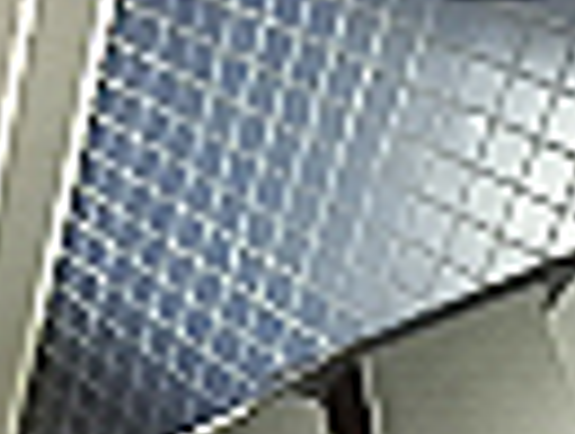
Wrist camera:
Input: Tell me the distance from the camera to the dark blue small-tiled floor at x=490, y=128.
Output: 0.751m
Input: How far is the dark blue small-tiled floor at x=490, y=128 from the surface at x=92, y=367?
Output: 0.727m
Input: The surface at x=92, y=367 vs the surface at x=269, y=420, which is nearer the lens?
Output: the surface at x=269, y=420
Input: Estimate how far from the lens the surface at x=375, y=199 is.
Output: 0.852m
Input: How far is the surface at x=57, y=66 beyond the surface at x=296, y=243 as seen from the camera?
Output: 0.200m
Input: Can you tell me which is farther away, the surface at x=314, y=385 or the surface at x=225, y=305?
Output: the surface at x=225, y=305
